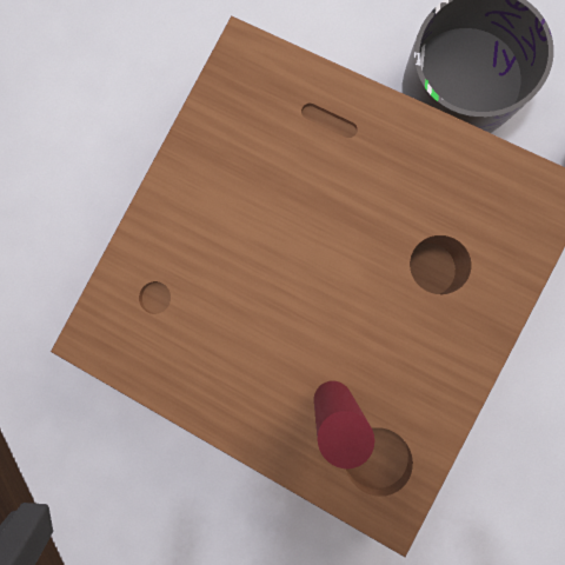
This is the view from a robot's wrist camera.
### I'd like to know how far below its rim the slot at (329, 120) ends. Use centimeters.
0.3

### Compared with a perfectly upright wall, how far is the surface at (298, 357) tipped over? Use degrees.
90

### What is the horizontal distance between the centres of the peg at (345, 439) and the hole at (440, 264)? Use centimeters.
8.0

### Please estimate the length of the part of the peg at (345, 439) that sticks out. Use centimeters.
6.8

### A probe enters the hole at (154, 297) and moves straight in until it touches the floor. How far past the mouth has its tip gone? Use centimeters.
0.5

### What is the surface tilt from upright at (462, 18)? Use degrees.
2

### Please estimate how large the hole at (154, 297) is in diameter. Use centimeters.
1.6

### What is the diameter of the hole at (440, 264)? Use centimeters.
2.8

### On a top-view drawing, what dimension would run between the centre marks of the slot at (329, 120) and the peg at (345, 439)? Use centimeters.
13.3

